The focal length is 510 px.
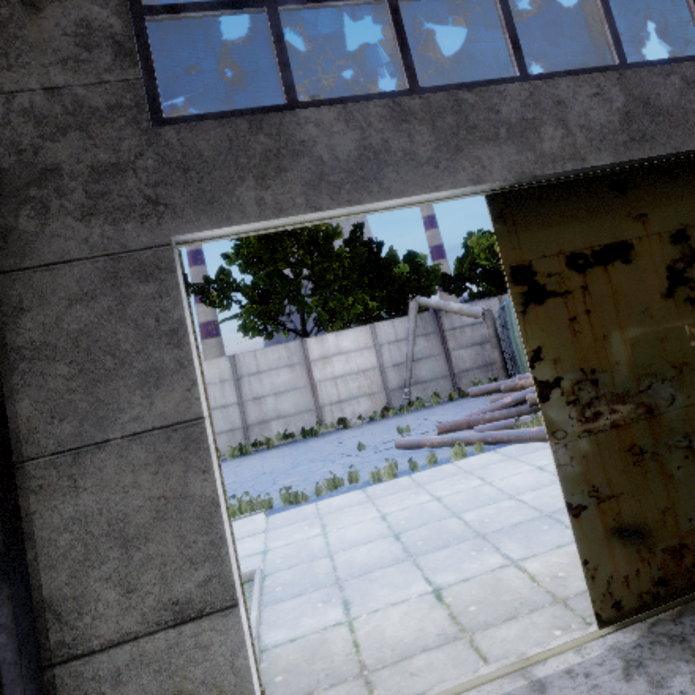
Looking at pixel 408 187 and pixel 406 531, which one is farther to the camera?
pixel 406 531

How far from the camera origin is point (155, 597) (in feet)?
12.5

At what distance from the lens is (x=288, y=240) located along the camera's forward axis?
22.7m

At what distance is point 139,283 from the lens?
384 centimetres

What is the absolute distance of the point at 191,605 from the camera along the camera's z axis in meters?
3.83

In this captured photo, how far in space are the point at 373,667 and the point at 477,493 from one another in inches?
173

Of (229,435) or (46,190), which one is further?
(229,435)

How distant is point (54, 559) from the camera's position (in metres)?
3.73

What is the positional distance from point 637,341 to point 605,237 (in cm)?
102

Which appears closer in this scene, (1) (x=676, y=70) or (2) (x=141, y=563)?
(2) (x=141, y=563)

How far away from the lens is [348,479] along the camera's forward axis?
11.5m

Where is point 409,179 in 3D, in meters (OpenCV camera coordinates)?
(0.54, -1.45, 4.15)

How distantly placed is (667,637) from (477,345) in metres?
17.9

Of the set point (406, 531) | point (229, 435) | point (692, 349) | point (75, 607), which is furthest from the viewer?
point (229, 435)

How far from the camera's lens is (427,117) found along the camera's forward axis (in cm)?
419

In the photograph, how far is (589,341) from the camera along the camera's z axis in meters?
4.54

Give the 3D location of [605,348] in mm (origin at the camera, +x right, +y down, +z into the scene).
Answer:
(2388, -10, 4562)

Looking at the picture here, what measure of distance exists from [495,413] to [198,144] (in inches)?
465

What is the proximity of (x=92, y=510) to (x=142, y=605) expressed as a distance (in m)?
0.73

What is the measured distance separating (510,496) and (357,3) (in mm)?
7322

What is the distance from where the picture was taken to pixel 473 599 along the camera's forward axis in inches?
224

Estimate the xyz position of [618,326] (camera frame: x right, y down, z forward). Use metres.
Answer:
(2.54, -0.21, 4.59)

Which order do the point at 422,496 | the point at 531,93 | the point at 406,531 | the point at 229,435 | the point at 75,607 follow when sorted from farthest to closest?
the point at 229,435
the point at 422,496
the point at 406,531
the point at 531,93
the point at 75,607
